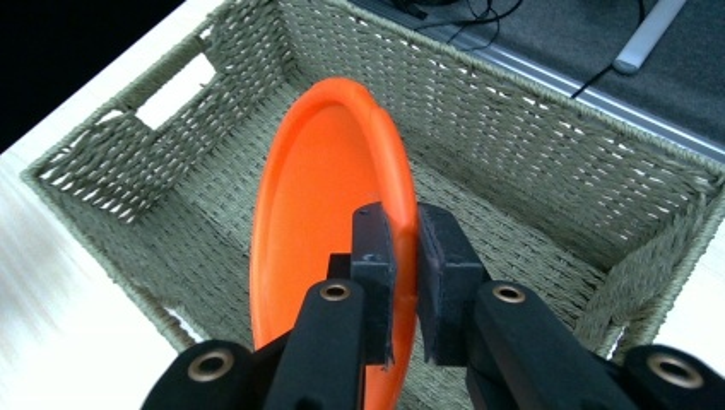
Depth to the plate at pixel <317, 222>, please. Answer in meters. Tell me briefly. The distance between the lens and the plate at pixel <317, 222> is 0.200 m.
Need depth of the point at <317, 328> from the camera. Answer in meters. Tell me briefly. The z-distance from the camera to the point at <317, 328> is 0.060 m.
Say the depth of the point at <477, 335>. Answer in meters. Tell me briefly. In camera coordinates, the point at <477, 335> has a depth of 0.070 m.
